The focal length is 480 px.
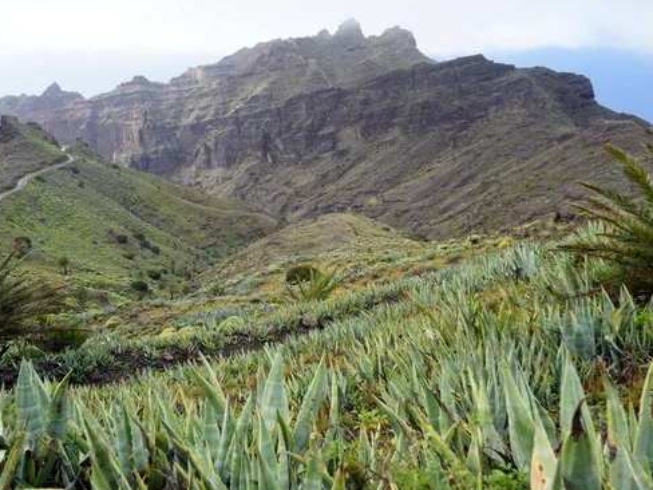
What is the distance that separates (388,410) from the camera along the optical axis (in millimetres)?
1910

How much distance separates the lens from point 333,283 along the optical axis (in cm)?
1391

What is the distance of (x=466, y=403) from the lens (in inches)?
91.3

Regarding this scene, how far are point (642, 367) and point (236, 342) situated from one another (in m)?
6.33

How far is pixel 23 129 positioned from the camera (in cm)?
7568

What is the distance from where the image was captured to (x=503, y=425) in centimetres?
214

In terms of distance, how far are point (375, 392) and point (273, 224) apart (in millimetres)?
76480

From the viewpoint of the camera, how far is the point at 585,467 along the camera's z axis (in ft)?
4.17

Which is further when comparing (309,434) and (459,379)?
(459,379)

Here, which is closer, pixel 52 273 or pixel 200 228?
pixel 52 273

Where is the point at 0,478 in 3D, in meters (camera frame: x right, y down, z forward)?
(-1.14, 0.82, 1.65)

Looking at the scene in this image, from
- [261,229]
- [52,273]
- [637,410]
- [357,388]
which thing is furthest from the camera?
[261,229]

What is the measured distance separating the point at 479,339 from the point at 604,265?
7.24 feet

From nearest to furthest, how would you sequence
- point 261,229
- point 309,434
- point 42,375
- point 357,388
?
point 309,434 < point 357,388 < point 42,375 < point 261,229

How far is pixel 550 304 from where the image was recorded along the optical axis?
4.06m

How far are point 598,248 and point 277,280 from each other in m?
19.0

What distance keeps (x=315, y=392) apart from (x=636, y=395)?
1.64m

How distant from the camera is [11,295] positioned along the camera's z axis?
671 cm

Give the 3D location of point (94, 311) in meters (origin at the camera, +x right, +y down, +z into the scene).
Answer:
(-8.28, 2.36, 16.82)

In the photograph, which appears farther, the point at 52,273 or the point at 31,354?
the point at 52,273

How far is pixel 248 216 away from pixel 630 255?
76.9 meters

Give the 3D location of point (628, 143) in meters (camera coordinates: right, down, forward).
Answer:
(36.62, -12.29, 59.78)

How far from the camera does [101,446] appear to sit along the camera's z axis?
1.72 metres
